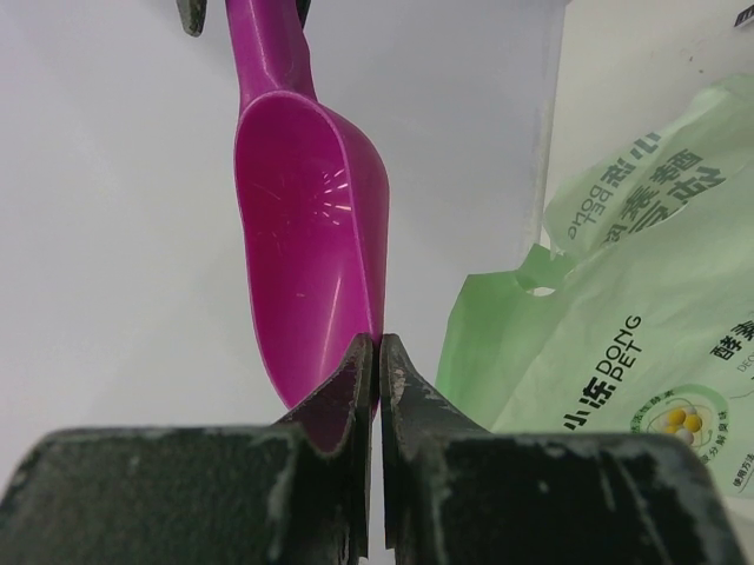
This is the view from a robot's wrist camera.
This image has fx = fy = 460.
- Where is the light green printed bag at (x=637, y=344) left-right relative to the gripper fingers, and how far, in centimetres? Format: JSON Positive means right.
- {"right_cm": 12.3}
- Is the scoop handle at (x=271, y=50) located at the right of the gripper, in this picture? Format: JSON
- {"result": false}
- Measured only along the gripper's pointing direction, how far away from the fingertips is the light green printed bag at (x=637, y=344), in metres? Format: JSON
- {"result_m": 0.034}
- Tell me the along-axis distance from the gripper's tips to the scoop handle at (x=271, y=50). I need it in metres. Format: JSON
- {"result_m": 0.093}
